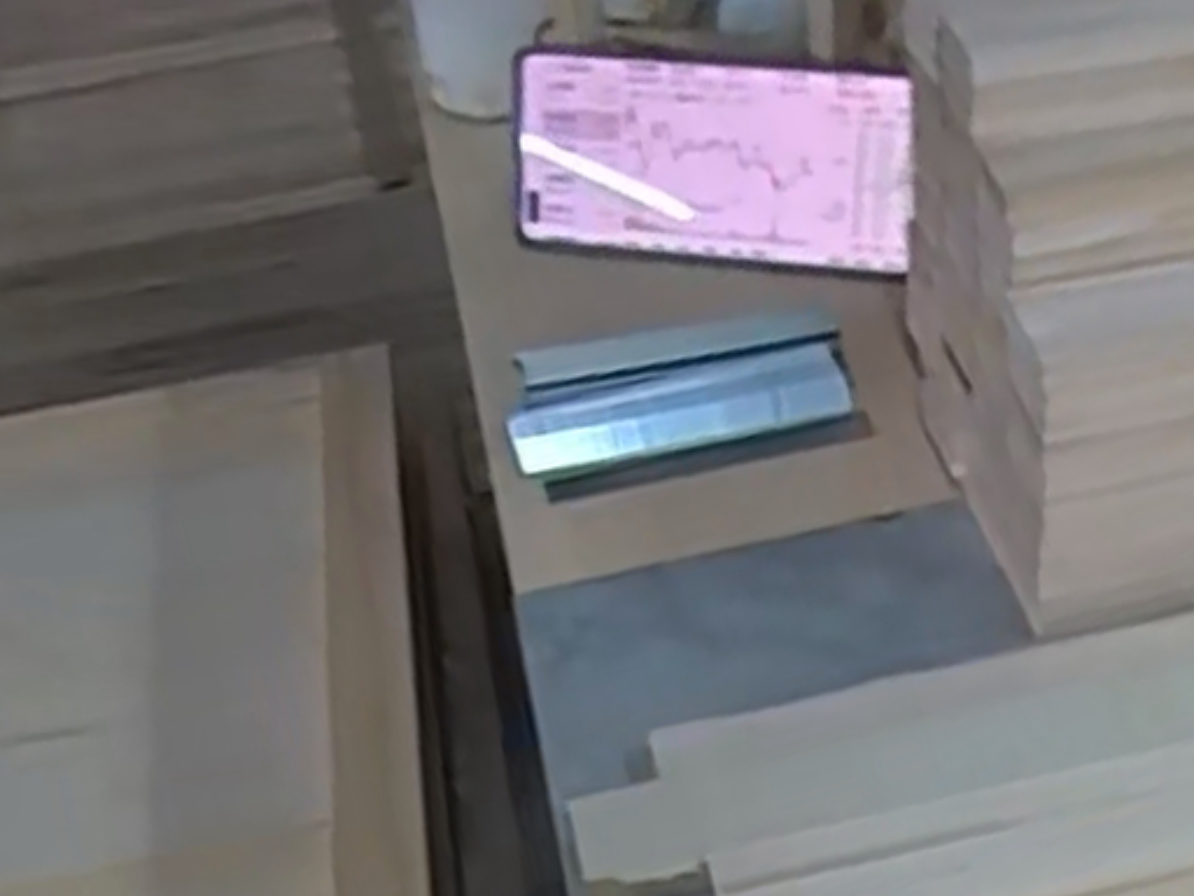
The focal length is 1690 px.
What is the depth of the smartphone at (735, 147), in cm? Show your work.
Edge pixels: (515, 142), (912, 178)
Physical span across the line of sight ≈ 15.4 cm
Span in the image = sqrt((912 - 515)^2 + (178 - 142)^2) = 399 px
Depth = focal length * physical span / span in the image = 1690 * 15.4 / 399 = 65.2 cm
